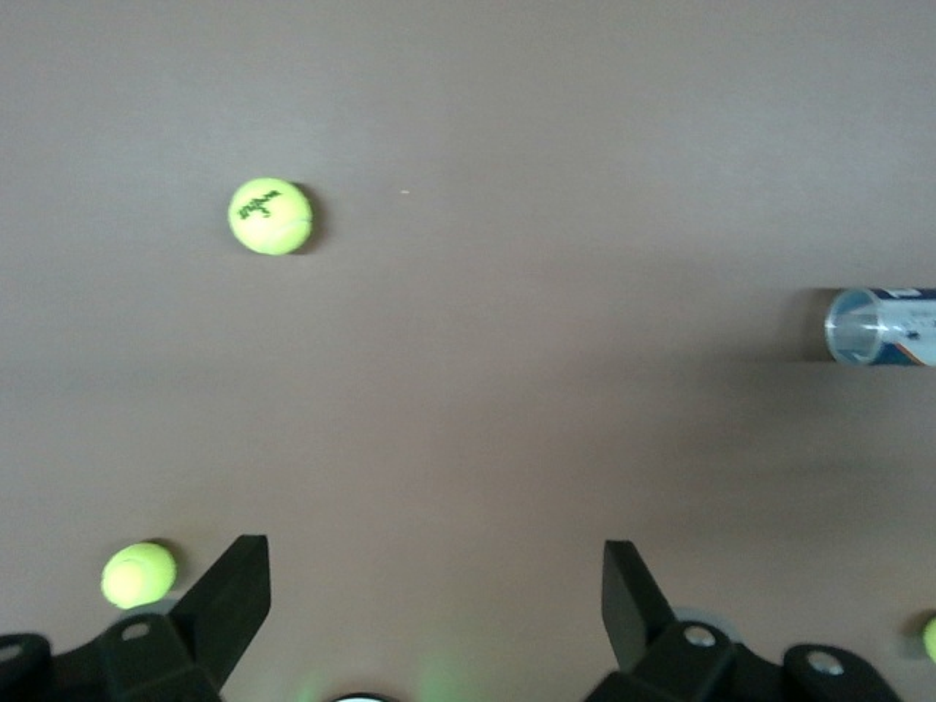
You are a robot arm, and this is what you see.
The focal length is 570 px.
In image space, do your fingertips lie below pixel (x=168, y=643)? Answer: no
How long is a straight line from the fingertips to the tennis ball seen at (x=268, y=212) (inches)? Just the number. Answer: 16
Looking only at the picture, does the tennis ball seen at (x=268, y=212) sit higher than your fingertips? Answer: yes
